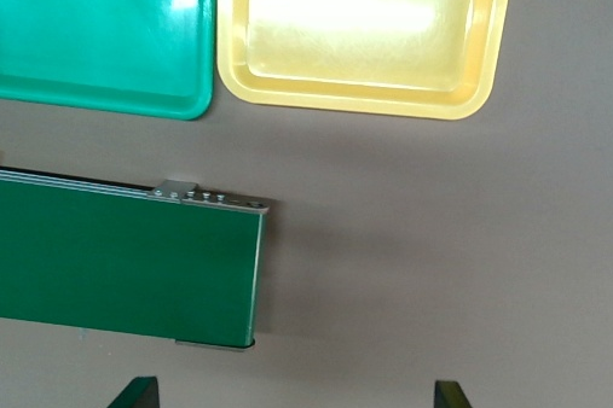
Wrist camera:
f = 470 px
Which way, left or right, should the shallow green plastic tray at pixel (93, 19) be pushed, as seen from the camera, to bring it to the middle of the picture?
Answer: Right
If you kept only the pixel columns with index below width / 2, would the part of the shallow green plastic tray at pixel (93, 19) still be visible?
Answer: Yes
